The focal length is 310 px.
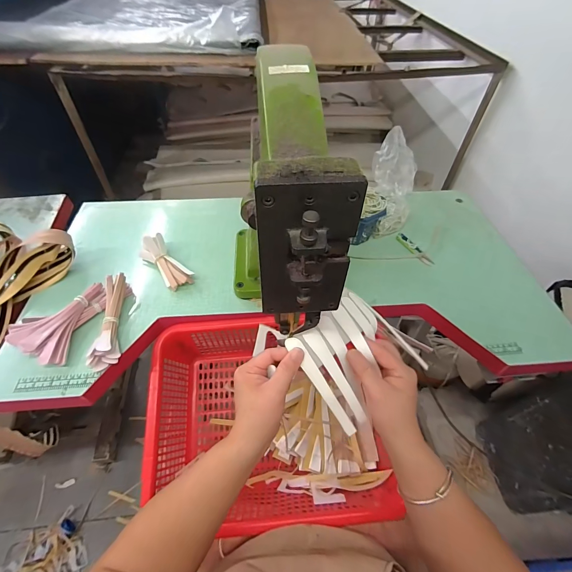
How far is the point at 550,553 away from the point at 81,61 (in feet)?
6.680

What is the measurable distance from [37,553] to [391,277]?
1.183 metres

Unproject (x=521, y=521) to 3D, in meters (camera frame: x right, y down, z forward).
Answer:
(0.642, 0.642, 0.848)

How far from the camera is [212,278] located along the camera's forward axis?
24.88 inches

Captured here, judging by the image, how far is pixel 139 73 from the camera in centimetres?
108.3

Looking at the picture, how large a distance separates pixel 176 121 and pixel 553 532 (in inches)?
96.19

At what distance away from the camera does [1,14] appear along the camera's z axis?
1484mm

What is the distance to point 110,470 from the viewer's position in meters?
1.010

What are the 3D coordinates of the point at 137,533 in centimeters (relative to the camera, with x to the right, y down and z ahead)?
(-14.8, 24.8, 31.2)

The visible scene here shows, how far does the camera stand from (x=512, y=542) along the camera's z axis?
834 mm

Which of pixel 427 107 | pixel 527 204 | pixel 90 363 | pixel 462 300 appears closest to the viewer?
pixel 90 363

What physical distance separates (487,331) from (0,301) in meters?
0.877

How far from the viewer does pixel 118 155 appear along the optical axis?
2002 mm

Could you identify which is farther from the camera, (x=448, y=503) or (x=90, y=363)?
(x=90, y=363)

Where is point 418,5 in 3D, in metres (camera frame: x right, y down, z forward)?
(0.704, -1.494, 1.658)

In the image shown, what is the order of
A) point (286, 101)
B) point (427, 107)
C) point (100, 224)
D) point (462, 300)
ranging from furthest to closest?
1. point (427, 107)
2. point (100, 224)
3. point (462, 300)
4. point (286, 101)

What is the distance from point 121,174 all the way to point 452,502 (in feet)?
7.763

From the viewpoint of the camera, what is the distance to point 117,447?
3.424 feet

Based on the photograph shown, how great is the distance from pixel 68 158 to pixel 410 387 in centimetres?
175.5

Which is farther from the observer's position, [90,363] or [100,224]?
[100,224]

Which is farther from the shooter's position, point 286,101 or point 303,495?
point 303,495

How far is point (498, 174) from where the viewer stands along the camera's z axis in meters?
1.258

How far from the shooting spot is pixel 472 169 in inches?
53.22
